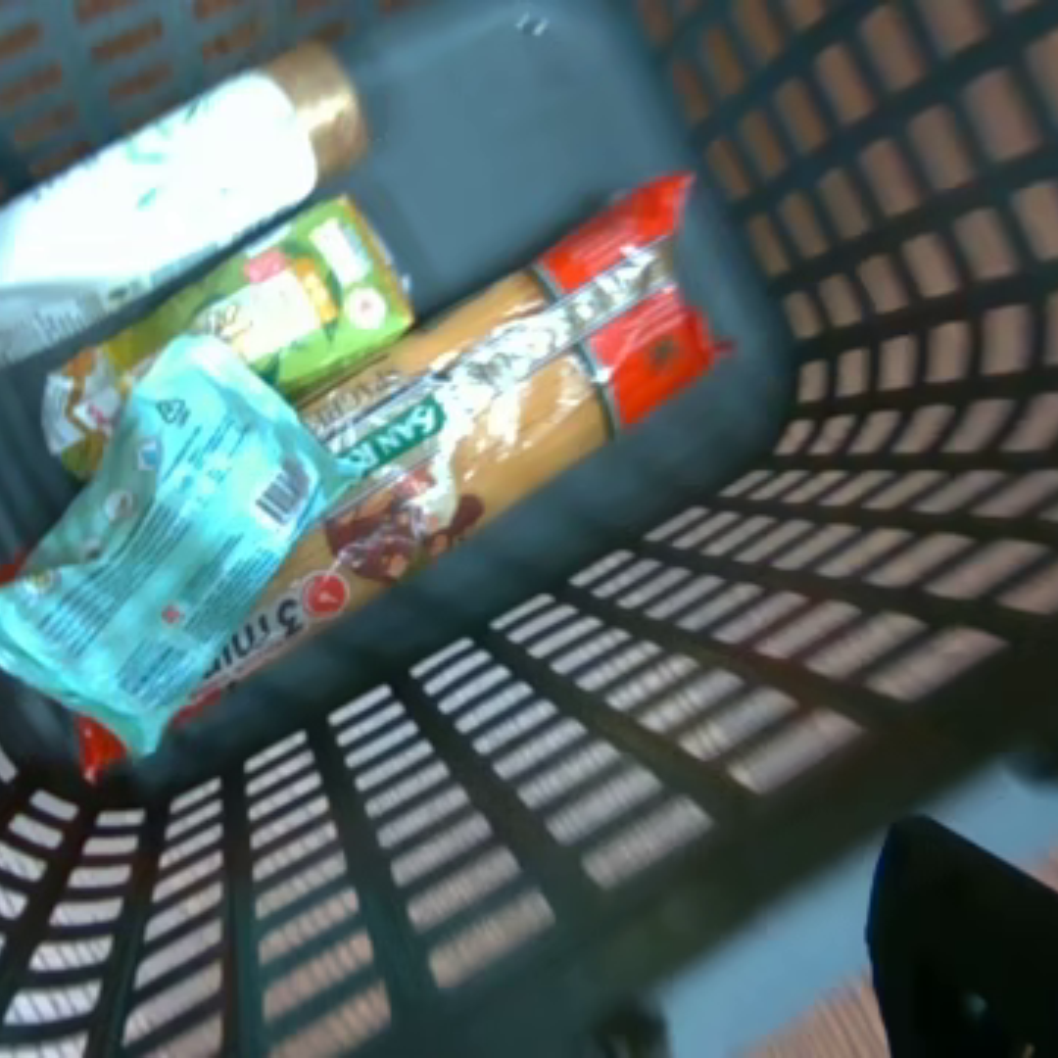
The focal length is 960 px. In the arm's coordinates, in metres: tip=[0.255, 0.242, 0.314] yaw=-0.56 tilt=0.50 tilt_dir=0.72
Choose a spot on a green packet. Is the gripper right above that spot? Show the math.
Green packet: at (304, 298)
Going straight down, the gripper lands at: (279, 636)
Gap right in the image ~ 0.007 m
Gap up in the image ~ 0.121 m
Image right, in the arm's axes = (cos(yaw), sin(yaw)) = (cos(-0.56), sin(-0.56)) = (0.847, -0.531)
Image up, in the arm's axes = (-sin(yaw), cos(yaw)) = (0.531, 0.847)
Move = gap right * image right + gap up * image up = 0.007 * (0.847, -0.531) + 0.121 * (0.531, 0.847) = (0.070, 0.099) m
Target = tip + move = (0.255, 0.242) + (0.070, 0.099) = (0.325, 0.341) m
Distance to move = sqrt(0.070**2 + 0.099**2) = 0.121 m
Lined up (within 0.02 m)? 0.121 >= 0.02, so no
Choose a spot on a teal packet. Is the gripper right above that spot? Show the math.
Teal packet: at (113, 618)
Going straight down, the gripper lands at: (279, 636)
Gap right in the image ~ -0.057 m
Gap up in the image ~ 0.008 m
Image right, in the arm's axes = (cos(yaw), sin(yaw)) = (cos(-0.56), sin(-0.56)) = (0.847, -0.531)
Image up, in the arm's axes = (-sin(yaw), cos(yaw)) = (0.531, 0.847)
Move = gap right * image right + gap up * image up = -0.057 * (0.847, -0.531) + 0.008 * (0.531, 0.847) = (-0.044, 0.037) m
Target = tip + move = (0.255, 0.242) + (-0.044, 0.037) = (0.211, 0.279) m
Distance to move = sqrt((-0.044)**2 + 0.037**2) = 0.057 m
Lined up (within 0.02 m)? 0.057 >= 0.02, so no
